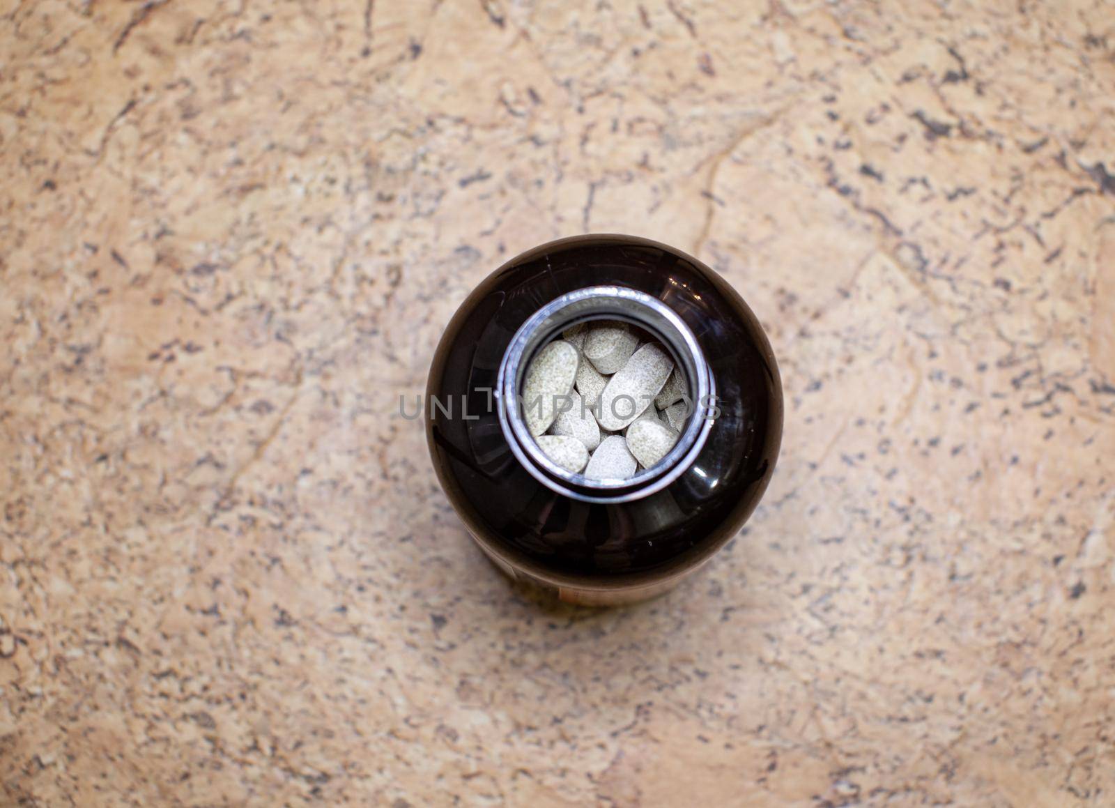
Quick check: width of the bottle rim (cm)?
Just about 3.9 centimeters.
How much is the width of the oval tablet located at (548, 384) (cm)?
The oval tablet located at (548, 384): about 0.9 centimeters.
Is the brown glass bottle more than 4 centimeters wide, edge to edge? Answer yes or no.
Yes
The oval tablet located at (548, 384), length end to end (cm)?
That's around 1.9 centimeters.
